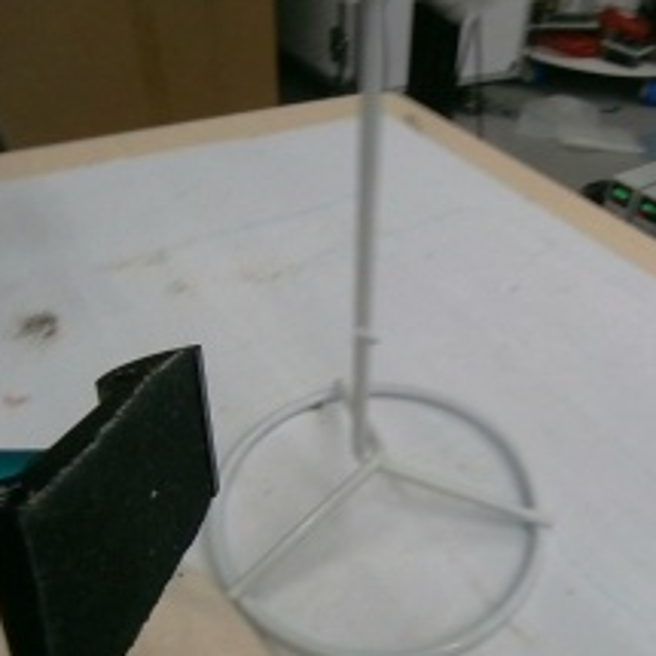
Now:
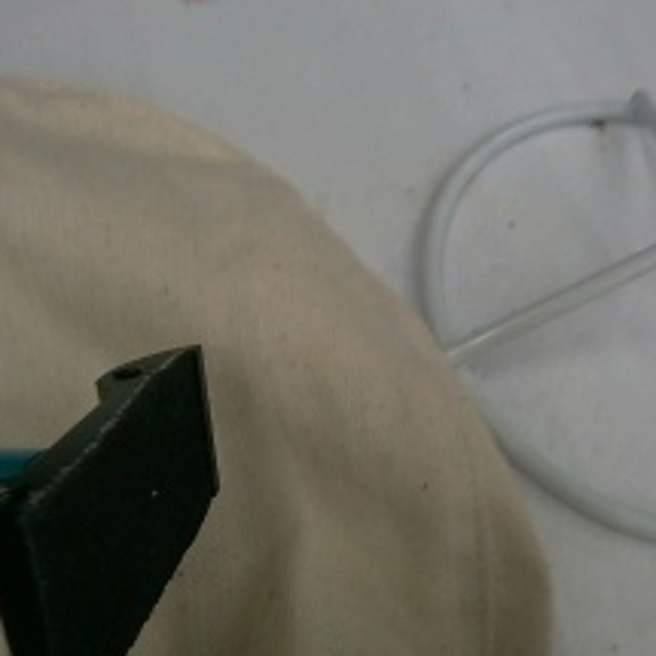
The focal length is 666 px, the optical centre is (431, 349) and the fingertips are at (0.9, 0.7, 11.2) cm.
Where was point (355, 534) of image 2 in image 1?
out of view
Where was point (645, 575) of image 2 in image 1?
out of view
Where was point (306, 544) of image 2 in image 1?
out of view
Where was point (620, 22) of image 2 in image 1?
[320, 334]
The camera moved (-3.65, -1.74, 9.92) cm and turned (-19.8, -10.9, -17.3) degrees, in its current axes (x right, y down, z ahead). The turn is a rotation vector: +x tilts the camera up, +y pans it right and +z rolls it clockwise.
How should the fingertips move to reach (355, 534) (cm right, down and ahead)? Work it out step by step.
Same point in image 1: out of view, so can't triangulate
Depth by eye: about 12.1 cm
Right of the camera = (x - centre x) * depth / focal length = (355 - 431) * 12.1 / 666 = -1.4 cm
Down from the camera = (y - centre y) * depth / focal length = (534 - 349) * 12.1 / 666 = 3.4 cm
Offset = (right, down, depth) - fingertips = (-1.4, 3.4, 12.1) - (0.9, 0.7, 11.2) = (-2.3, 2.7, 0.9) cm
Is that point where the fingertips would close? no
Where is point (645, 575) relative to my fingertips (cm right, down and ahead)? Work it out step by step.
Same point in image 1: out of view, so can't triangulate
Depth by eye: about 14.5 cm
Right of the camera = (x - centre x) * depth / focal length = (645 - 431) * 14.5 / 666 = 4.7 cm
Down from the camera = (y - centre y) * depth / focal length = (575 - 349) * 14.5 / 666 = 4.9 cm
Offset = (right, down, depth) - fingertips = (4.7, 4.9, 14.5) - (0.9, 0.7, 11.2) = (3.8, 4.2, 3.3) cm
Is that point where the fingertips would close? no
